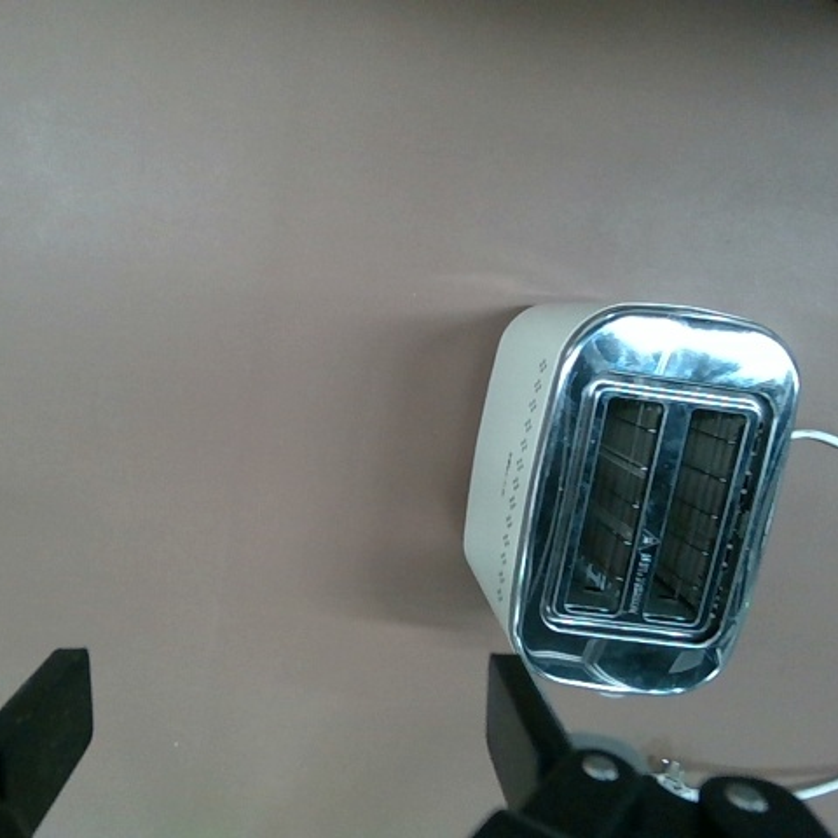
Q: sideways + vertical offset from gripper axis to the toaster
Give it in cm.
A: Right 19.8 centimetres and up 1.4 centimetres.
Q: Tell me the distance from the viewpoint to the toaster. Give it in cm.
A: 42.5 centimetres.
